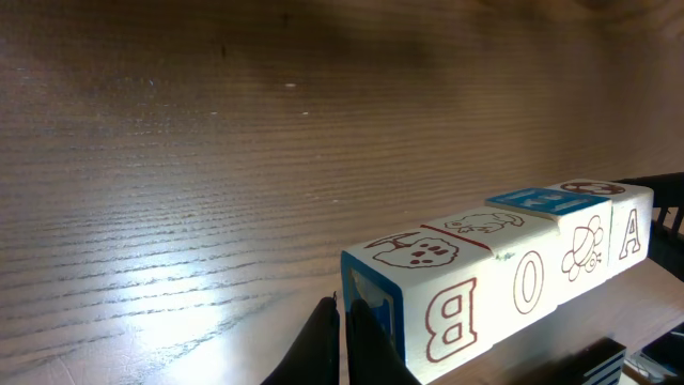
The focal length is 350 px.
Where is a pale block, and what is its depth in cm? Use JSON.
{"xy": [521, 236], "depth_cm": 10.3}
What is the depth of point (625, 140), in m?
0.38
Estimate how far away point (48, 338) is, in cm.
16.7
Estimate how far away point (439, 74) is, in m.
0.24
